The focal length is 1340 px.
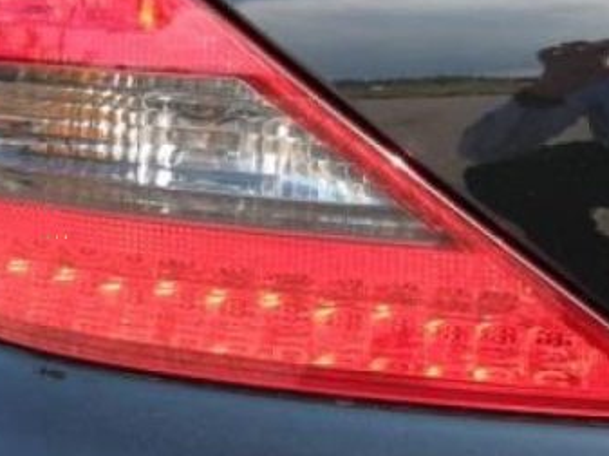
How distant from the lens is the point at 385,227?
1.11 m

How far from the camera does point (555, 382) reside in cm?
111

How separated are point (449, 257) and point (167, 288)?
248 mm

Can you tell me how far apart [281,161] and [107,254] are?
178 millimetres

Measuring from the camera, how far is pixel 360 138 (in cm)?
109

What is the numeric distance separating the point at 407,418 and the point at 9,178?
1.34 feet

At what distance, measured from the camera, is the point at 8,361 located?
1.23 metres

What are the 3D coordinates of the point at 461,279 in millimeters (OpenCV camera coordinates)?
(130, 43, 1108)

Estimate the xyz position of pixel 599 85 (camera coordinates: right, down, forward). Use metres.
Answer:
(0.23, -0.11, 1.03)

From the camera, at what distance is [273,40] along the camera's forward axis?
3.56 feet

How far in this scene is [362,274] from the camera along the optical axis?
113 centimetres

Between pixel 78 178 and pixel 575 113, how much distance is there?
430mm

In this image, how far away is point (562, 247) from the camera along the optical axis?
3.55 ft

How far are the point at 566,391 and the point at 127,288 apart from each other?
1.27 feet

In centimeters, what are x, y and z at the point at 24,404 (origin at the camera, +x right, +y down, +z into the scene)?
(-24, 15, 120)

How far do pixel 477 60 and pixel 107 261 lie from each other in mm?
372

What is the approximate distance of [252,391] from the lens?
115 cm

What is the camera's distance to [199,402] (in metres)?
1.16
